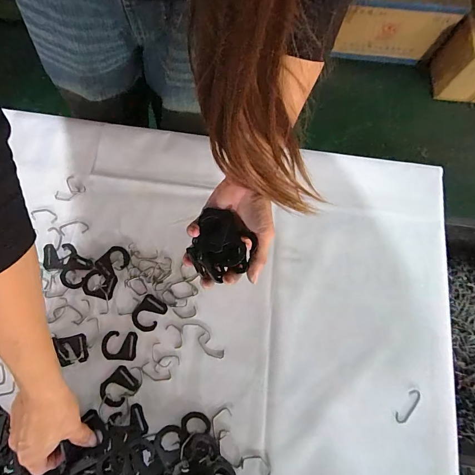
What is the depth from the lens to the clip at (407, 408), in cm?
38.8
